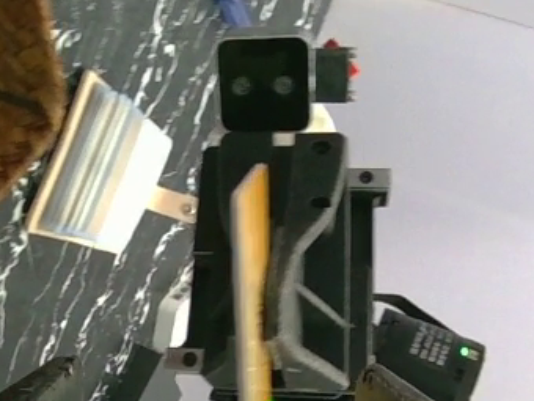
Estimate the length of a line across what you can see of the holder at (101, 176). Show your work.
Actual size: about 9.9 cm
Opposite edges: (96, 248), (148, 118)
Size in pixels = sqrt((148 - 96)^2 + (248 - 118)^2) = 140 px
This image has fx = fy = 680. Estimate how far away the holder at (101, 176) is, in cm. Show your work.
Distance = focal length * actual size / size in pixels = 680 * 9.9 / 140 = 48.1 cm
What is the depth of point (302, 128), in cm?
30.0
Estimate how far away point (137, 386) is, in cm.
70.2
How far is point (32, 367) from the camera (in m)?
0.501
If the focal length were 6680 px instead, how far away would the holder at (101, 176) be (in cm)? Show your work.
Distance = focal length * actual size / size in pixels = 6680 * 9.9 / 140 = 472.4 cm
